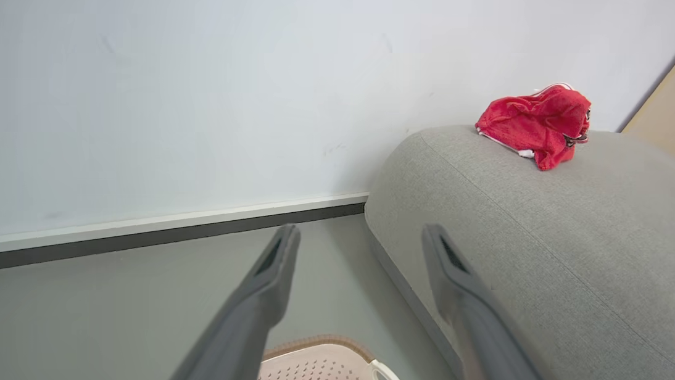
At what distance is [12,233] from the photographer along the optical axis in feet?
1.539

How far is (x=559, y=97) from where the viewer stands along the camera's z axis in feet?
1.433

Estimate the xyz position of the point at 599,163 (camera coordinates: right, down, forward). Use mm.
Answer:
(482, -49, 523)

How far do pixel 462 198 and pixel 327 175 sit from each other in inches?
13.05

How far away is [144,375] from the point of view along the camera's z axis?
429 mm

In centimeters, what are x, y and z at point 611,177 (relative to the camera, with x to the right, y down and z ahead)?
(46.6, -2.0, 48.1)

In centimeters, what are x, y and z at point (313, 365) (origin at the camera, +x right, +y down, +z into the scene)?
(-3.2, 23.1, 39.5)

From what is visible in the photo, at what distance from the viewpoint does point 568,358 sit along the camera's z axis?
1.028 ft

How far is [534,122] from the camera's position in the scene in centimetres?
47.0

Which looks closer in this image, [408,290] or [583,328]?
[583,328]

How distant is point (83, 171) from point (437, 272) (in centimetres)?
55.1

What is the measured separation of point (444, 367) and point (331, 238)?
0.341 meters

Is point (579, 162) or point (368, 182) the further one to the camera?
point (368, 182)

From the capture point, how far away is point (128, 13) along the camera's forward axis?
35.7 centimetres

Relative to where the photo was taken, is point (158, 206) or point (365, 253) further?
point (365, 253)

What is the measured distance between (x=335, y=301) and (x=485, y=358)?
0.553 meters

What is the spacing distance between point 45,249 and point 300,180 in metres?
0.451

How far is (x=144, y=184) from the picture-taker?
1.679 feet

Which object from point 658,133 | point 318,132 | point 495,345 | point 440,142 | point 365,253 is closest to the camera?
point 495,345

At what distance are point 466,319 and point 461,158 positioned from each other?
43.8 centimetres

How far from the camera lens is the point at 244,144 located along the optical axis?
1.781 feet

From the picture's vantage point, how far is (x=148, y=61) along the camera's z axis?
0.399 metres

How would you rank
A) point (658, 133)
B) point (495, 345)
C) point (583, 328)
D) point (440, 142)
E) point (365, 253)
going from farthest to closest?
point (658, 133) → point (365, 253) → point (440, 142) → point (583, 328) → point (495, 345)
